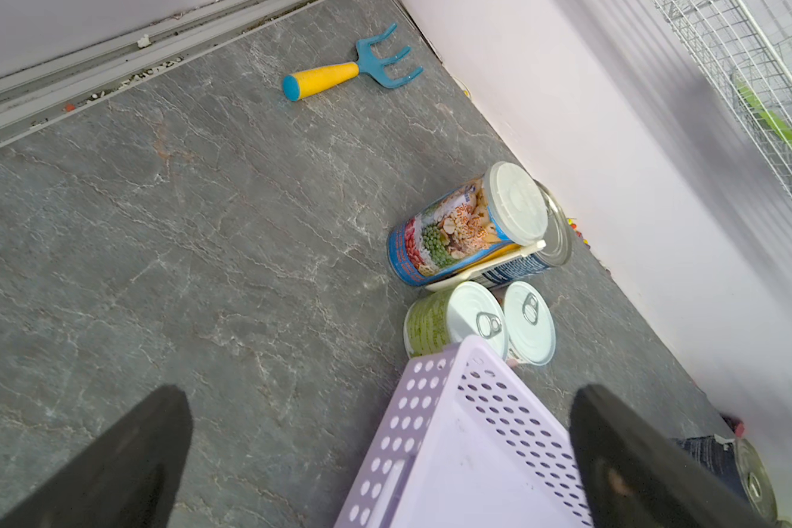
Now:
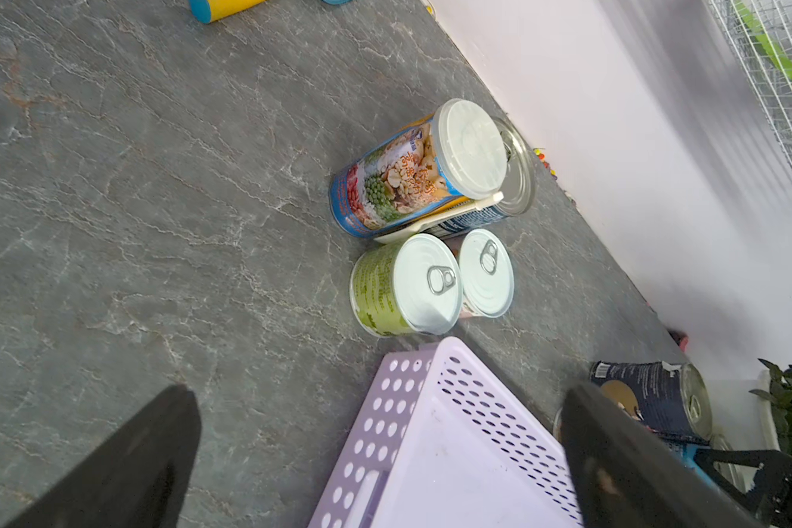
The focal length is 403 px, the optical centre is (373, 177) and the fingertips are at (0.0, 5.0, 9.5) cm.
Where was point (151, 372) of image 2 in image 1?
[245, 383]
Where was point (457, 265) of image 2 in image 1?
[502, 313]
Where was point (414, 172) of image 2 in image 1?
[468, 220]
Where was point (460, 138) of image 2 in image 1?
[508, 191]
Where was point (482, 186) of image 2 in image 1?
[528, 233]
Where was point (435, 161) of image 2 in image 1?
[487, 209]
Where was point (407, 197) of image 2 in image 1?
[461, 242]
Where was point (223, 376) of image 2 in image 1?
[301, 395]
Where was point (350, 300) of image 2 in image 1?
[405, 342]
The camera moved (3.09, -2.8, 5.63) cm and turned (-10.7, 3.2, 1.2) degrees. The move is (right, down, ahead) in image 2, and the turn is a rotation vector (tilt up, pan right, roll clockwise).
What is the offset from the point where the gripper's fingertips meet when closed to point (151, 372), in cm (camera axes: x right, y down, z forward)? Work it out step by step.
In image 1: (245, 383)
Lens distortion: small
Corrected for the turn = (245, 383) rotated by (10.7, -3.2, -1.2) degrees = (234, 301)
Parallax in x = 234 - 151 = 83 px
Pixels from centre = 234 - 373 = -139 px
Depth = (focal length * move right - pixels from centre * move ahead) / parallax = (403 * 3.09 - (-139) * 5.63) / 83 = (1245.27 - (-782.57)) / 83 = 2027.84 / 83 = 24.4 cm
Right of the camera ≈ -13.4 cm
Down from the camera ≈ 11.1 cm
From the fingertips = (right, down, depth) - fingertips = (-13.4, 11.1, 24.4) - (0.0, 5.0, 9.5) = (-13.4, 6.1, 14.9) cm
Is that point where the fingertips would close? no
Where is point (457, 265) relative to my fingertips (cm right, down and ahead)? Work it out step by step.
In image 1: (502, 313)
Lens distortion: small, but non-square pixels can throw off triangulation
Depth ≈ 34.7 cm
Right of the camera ≈ 7.2 cm
Down from the camera ≈ 7.1 cm
From the fingertips = (right, down, depth) - fingertips = (7.2, 7.1, 34.7) - (0.0, 5.0, 9.5) = (7.2, 2.1, 25.2) cm
Is that point where the fingertips would close? no
